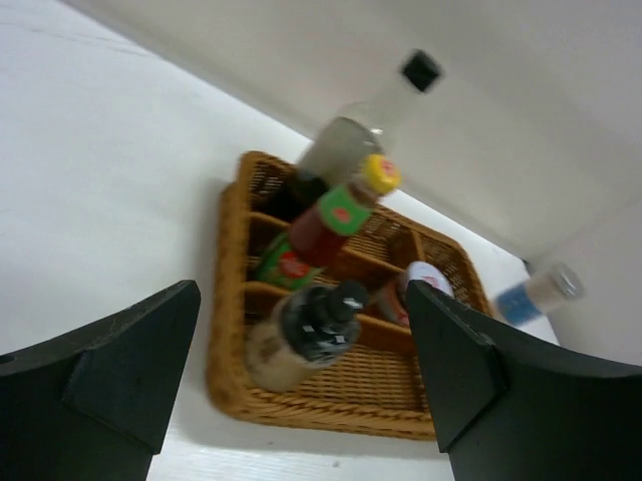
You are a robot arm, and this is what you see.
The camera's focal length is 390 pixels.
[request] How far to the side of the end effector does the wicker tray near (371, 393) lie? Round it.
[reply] Right: 7 cm
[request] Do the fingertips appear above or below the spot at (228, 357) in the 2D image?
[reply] Above
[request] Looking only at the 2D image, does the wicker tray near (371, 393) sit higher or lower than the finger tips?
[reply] Lower
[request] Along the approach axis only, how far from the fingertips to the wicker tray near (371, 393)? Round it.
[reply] 6 cm
